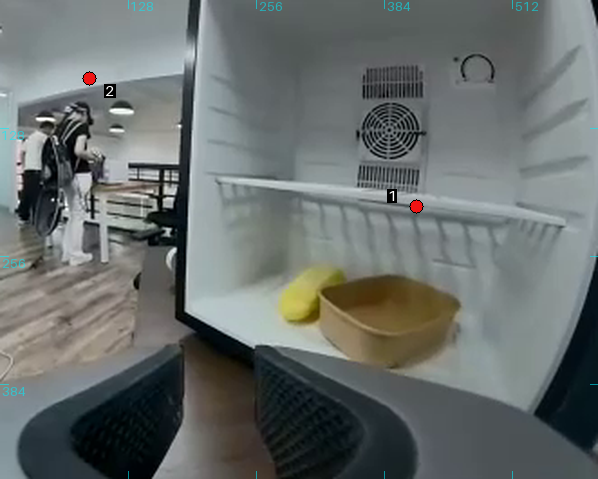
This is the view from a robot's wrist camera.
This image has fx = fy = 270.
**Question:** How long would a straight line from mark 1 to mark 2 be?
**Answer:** 13.4 feet.

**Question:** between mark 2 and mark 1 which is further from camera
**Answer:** Mark 2.

